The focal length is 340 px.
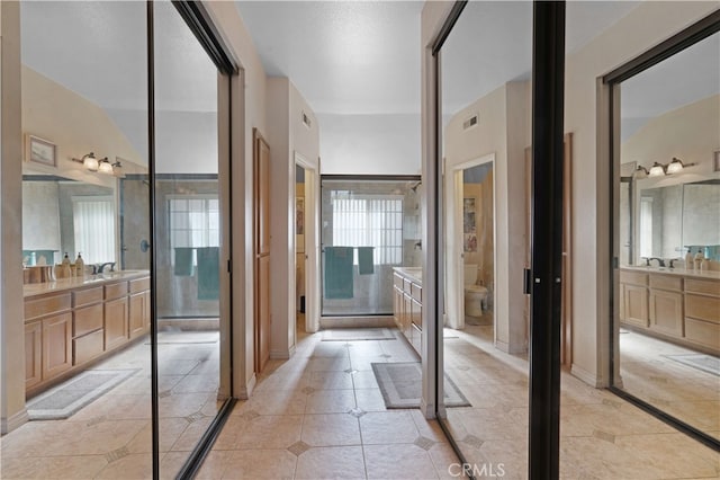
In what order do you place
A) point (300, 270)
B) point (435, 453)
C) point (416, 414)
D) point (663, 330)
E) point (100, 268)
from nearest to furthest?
point (663, 330) < point (100, 268) < point (435, 453) < point (416, 414) < point (300, 270)

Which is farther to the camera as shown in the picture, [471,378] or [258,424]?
[258,424]

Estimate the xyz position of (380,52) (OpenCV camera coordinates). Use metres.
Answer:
(0.18, -1.59, 2.87)

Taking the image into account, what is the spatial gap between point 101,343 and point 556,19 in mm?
1848

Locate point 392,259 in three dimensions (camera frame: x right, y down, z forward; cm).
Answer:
(49, 30, 518)

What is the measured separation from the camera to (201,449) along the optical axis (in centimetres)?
188

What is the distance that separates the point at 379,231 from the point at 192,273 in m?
3.49

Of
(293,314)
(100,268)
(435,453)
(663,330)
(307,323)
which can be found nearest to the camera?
(663,330)

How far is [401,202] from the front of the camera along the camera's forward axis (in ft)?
16.9

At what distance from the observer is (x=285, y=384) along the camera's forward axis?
2.79 meters

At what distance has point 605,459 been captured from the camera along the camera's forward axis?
3.15 ft

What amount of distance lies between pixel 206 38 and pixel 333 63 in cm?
131

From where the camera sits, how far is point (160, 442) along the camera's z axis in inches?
60.1

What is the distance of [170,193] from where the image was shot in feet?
5.46

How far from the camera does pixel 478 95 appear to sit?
5.86 ft

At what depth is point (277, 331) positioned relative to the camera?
3.45 metres

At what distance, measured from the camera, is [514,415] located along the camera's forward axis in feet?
4.66

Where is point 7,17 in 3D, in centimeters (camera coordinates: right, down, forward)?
(-75, -48, 72)

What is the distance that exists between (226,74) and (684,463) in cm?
295

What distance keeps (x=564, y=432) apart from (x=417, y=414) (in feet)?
4.43

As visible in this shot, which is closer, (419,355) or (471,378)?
(471,378)

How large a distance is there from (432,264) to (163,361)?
1605mm
